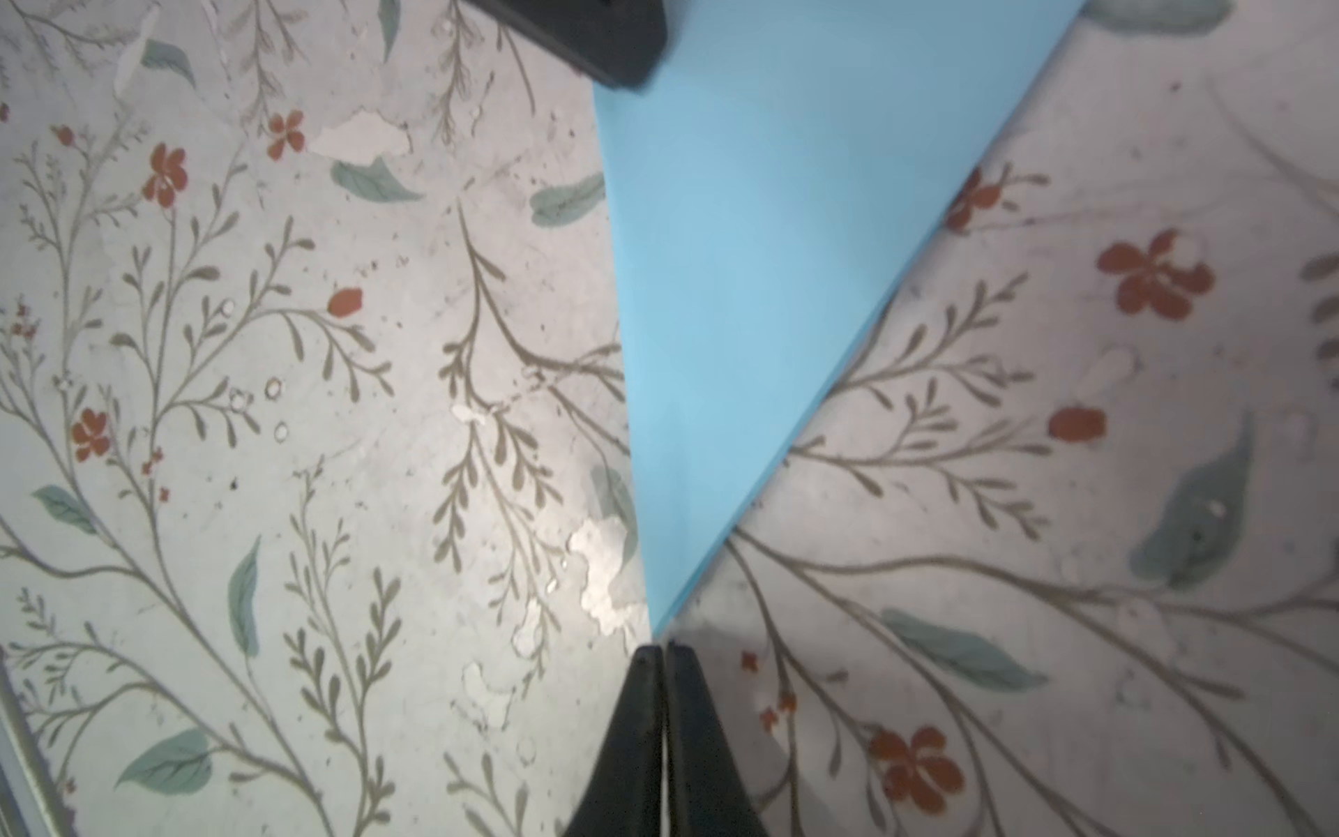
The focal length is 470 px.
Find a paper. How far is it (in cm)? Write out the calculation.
Pixel: (811, 123)
Edges: (600, 137), (872, 319)
Size in the image = sqrt((872 - 600)^2 + (319 - 137)^2) = 327 px
True size: about 7.4 cm
Distance = focal length * true size / size in the image = 470 * 7.4 / 327 = 10.6 cm
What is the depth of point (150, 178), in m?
0.145
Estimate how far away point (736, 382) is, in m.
0.100
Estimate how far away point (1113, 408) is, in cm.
8.6
